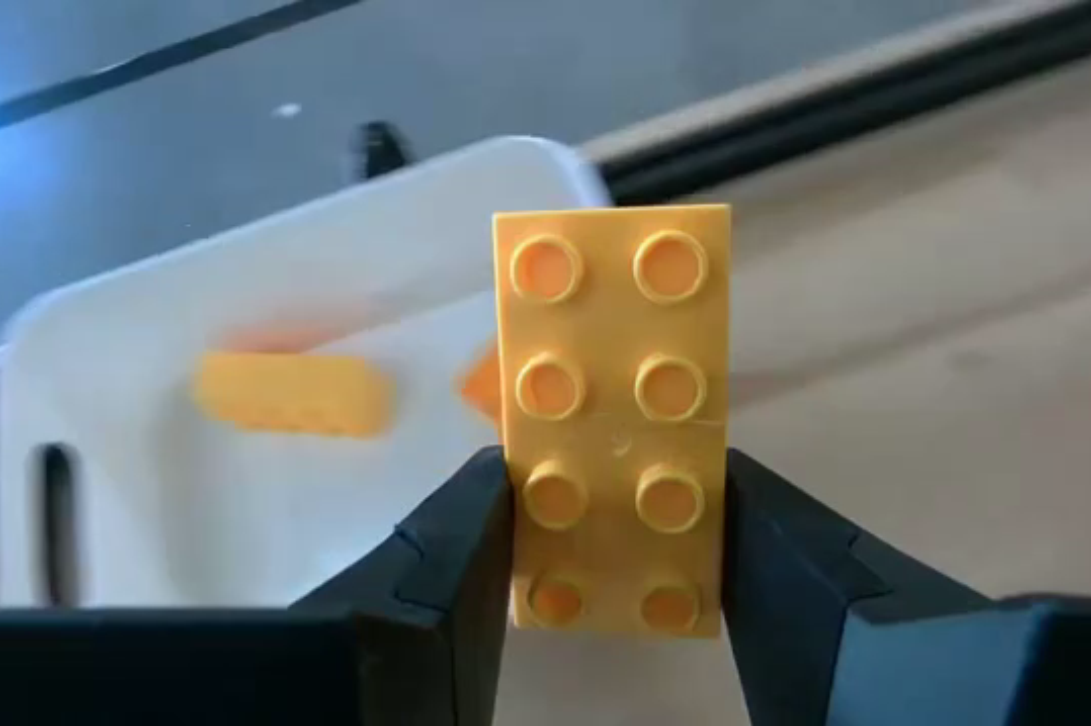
Teleop here, how wide is the block located at (612,274) so I can set the jaws (inches)? Just the number.

1.2

Report the longest visible dimension of the block located at (612,274). Report lengths in inches. Just the number.

2.3

Give me the range from the camera to the block located at (612,274). Report lengths in inches. Just the number.

3.4

